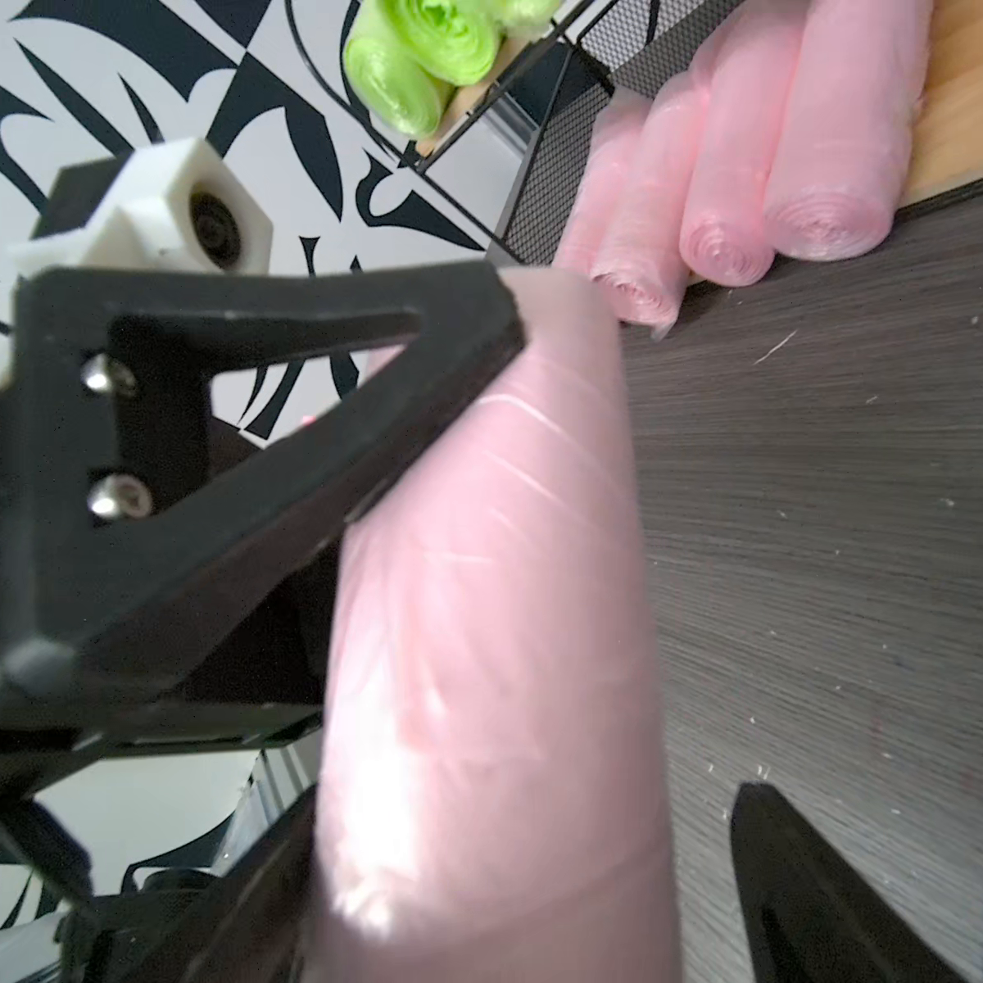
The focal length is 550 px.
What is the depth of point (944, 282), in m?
0.23
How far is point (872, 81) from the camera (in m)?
0.22
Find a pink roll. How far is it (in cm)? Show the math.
Location: (843, 155)
Endpoints: (786, 110), (911, 140)
Apparent span = √((911 − 786)² + (140 − 110)²) = 129 px
True span ≈ 5.3 cm
Depth = focal length × true span / apparent span = 550 × 5.3 / 129 = 22.6 cm
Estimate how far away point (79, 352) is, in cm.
8.6
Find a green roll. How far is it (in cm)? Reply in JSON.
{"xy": [400, 93], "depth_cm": 26.3}
